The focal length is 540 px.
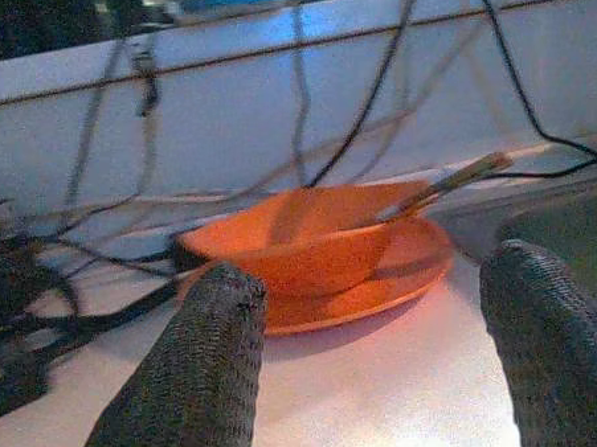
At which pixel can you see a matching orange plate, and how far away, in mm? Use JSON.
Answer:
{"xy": [405, 277], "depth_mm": 412}

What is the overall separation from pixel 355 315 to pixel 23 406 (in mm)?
224

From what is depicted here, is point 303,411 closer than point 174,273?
Yes

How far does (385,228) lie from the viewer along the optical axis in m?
0.36

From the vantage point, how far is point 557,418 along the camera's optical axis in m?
0.07

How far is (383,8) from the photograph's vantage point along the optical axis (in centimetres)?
55.1

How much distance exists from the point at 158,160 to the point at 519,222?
0.39 m

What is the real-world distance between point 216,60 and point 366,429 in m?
0.42

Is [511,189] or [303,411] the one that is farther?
[511,189]

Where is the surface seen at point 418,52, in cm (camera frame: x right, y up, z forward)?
(12.9, 18.2, 56.4)

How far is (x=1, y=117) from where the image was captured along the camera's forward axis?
0.57 meters

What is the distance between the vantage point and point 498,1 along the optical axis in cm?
55.4

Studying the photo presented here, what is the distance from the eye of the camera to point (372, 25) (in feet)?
1.82

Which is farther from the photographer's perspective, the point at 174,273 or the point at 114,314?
the point at 174,273

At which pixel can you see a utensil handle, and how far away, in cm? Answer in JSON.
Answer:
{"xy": [445, 181], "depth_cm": 34.7}

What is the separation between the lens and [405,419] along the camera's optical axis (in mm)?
249

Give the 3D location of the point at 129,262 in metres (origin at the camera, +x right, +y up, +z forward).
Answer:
(-0.179, -0.042, 0.573)

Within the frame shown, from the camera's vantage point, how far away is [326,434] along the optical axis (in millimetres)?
251
